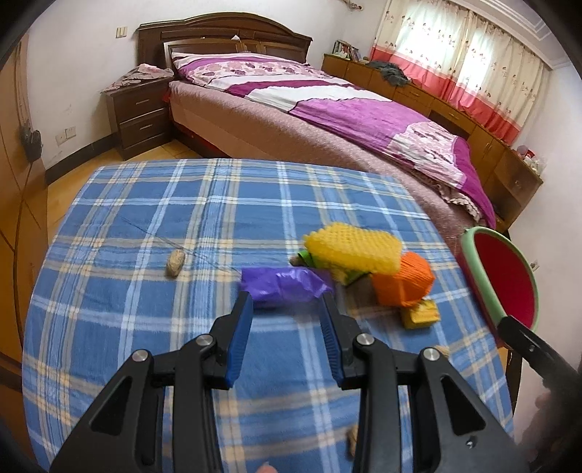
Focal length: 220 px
Give me the difference in range between the spot at pixel [381, 104] and the crumpled purple wrapper at [286, 286], the first being farther. Answer in cm. Leave out the unit.
Answer: 111.9
what's the real distance the crumpled purple wrapper at [286, 286] to the spot at pixel [403, 99]
Answer in cm. Leave out the unit.
Answer: 307.8
Is the spot at pixel [360, 167] farther from the camera than the spot at pixel [429, 269], or is it the other way around?
Answer: spot at pixel [360, 167]
Let me check the distance from the spot at pixel [227, 229] to the spot at pixel [360, 167]. Answer in cm. Leave out the unit.
Answer: 59.1
